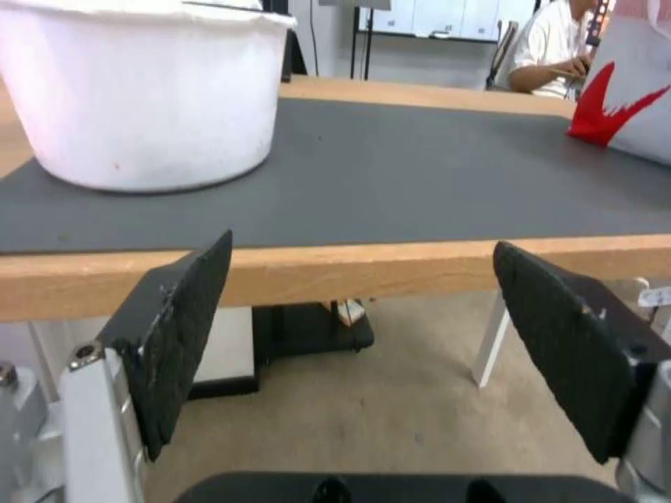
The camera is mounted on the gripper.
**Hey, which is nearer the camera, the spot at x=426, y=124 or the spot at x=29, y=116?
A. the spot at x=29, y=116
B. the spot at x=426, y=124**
A. the spot at x=29, y=116

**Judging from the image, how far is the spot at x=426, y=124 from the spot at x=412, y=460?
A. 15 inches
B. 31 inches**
B. 31 inches

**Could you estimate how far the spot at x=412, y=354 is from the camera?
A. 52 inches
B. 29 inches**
A. 52 inches

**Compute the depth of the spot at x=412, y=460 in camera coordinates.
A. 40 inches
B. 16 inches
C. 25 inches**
A. 40 inches

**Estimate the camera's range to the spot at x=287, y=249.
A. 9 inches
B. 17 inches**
A. 9 inches

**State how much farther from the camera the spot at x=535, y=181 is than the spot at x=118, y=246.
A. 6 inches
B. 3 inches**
A. 6 inches

